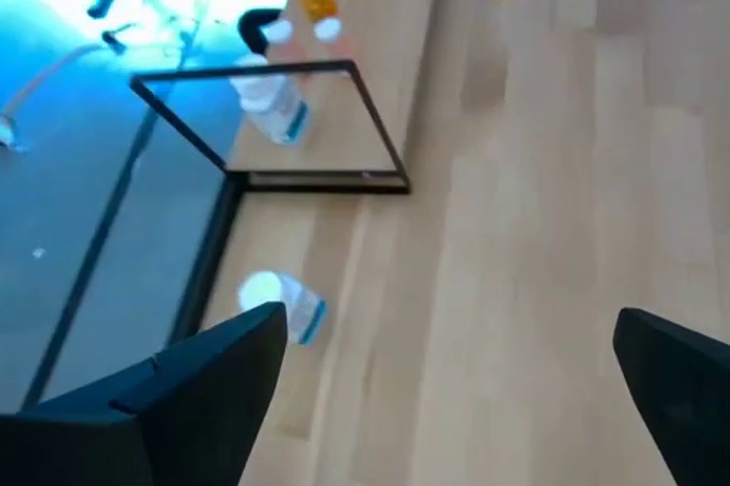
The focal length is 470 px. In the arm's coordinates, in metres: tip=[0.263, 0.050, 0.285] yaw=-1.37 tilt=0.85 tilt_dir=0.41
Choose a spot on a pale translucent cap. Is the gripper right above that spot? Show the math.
Pale translucent cap: pixel (327, 29)
Going straight down, the gripper lands at: (512, 438)
Offset right in the image ≈ -0.136 m
Offset up in the image ≈ 0.368 m
Image right, in the arm's axes = (cos(yaw), sin(yaw)) = (cos(-1.37), sin(-1.37)) = (0.199, -0.980)
Image up, in the arm's axes = (-sin(yaw), cos(yaw)) = (0.980, 0.199)
Move = offset right × image right + offset up × image up = -0.136 × (0.199, -0.980) + 0.368 × (0.980, 0.199) = (0.334, 0.207) m
New position = tip + move = (0.263, 0.050) + (0.334, 0.207) = (0.597, 0.257) m
Length of the move = √(0.334² + 0.207²) = 0.393 m
Lined up (within 0.02 m)? 0.393 ≥ 0.02, so no
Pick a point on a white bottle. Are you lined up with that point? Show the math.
White bottle: pixel (273, 105)
Going straight down, the gripper lands at: (512, 438)
Offset right in the image ≈ -0.190 m
Offset up in the image ≈ 0.290 m
Image right, in the arm's axes = (cos(yaw), sin(yaw)) = (cos(-1.37), sin(-1.37)) = (0.199, -0.980)
Image up, in the arm's axes = (-sin(yaw), cos(yaw)) = (0.980, 0.199)
Move = offset right × image right + offset up × image up = -0.190 × (0.199, -0.980) + 0.290 × (0.980, 0.199) = (0.246, 0.244) m
New position = tip + move = (0.263, 0.050) + (0.246, 0.244) = (0.509, 0.294) m
Length of the move = √(0.246² + 0.244²) = 0.346 m
Lined up (within 0.02 m)? 0.346 ≥ 0.02, so no
